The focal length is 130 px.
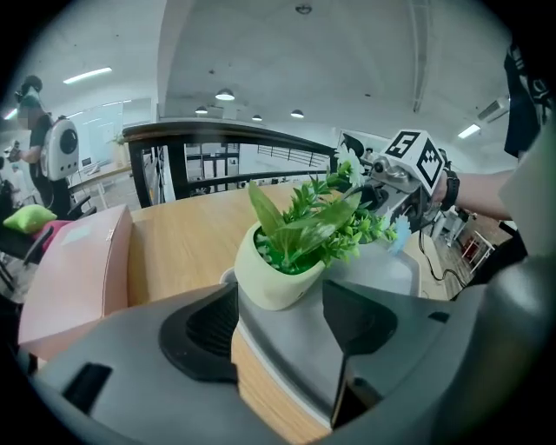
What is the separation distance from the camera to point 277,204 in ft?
1.533

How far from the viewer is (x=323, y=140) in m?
5.372

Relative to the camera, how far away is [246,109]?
514.1cm

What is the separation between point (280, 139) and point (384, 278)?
738 mm

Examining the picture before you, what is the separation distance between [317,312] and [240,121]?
778.2 cm

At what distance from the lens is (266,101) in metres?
4.719

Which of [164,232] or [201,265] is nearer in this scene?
[201,265]

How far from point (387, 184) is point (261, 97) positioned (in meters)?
7.083

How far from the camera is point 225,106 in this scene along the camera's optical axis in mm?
4495

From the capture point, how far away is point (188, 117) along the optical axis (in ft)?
13.418

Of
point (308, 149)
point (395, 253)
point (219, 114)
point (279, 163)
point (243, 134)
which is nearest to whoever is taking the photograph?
point (395, 253)

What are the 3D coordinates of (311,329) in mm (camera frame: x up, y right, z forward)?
(-146, 42, 141)

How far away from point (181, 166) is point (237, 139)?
258mm

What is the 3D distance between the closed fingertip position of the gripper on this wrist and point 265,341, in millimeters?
98

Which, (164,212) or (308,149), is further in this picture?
(308,149)

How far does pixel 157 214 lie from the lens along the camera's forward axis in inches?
12.12

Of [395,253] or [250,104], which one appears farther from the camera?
[250,104]

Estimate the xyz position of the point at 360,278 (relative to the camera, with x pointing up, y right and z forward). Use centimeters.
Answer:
(-11.6, 15.9, 22.1)

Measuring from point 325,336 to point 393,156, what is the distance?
0.925ft

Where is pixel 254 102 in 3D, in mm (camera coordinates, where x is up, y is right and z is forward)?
(5470, -1215, 4883)

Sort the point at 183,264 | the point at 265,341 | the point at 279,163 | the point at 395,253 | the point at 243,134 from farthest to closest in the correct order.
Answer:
the point at 279,163 > the point at 243,134 > the point at 395,253 > the point at 183,264 > the point at 265,341

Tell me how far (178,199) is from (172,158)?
0.162m

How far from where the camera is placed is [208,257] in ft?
0.745

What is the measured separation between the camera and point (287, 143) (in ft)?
2.315

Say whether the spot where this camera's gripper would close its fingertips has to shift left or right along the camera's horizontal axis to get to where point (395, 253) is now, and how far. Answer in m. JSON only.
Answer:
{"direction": "right", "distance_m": 0.320}

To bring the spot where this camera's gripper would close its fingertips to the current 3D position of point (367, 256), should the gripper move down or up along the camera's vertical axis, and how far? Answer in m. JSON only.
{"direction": "down", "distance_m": 0.037}

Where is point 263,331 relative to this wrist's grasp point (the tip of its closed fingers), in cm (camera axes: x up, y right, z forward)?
(-8.7, -2.8, 2.4)
